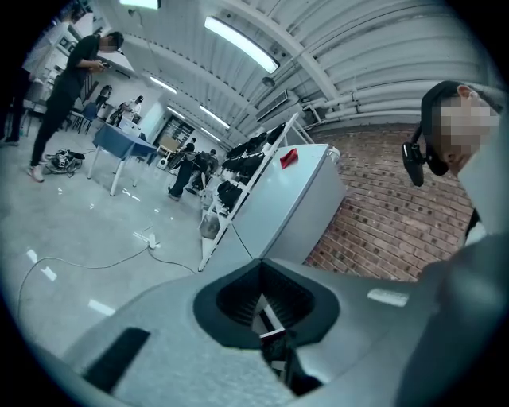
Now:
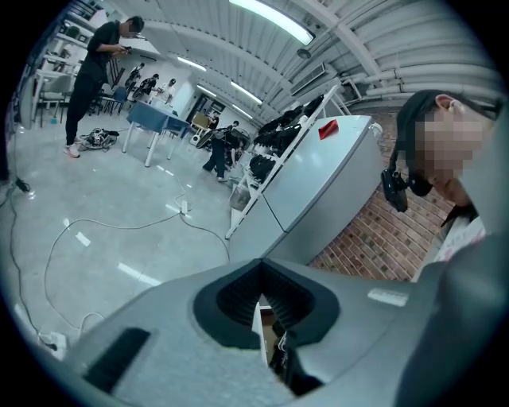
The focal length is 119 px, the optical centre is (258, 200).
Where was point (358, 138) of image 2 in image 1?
[316, 167]
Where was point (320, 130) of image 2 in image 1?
[281, 160]
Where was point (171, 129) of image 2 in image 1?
[137, 155]
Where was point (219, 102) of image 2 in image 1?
[188, 125]
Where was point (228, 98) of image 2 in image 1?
[197, 121]
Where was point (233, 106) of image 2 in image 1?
[202, 129]
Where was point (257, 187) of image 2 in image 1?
[226, 215]
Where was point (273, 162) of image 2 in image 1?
[240, 190]
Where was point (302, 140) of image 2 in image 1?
[266, 168]
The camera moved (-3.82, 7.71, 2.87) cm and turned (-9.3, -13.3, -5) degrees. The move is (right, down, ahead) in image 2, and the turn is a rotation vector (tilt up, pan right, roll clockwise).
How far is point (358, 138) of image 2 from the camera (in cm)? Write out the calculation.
Same point in image 1: (316, 167)
Lens distortion: too large to triangulate
Estimated depth: about 50.0 cm
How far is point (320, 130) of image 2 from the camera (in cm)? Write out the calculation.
Same point in image 1: (281, 160)
Lens distortion: too large to triangulate
Estimated depth: about 74.6 cm
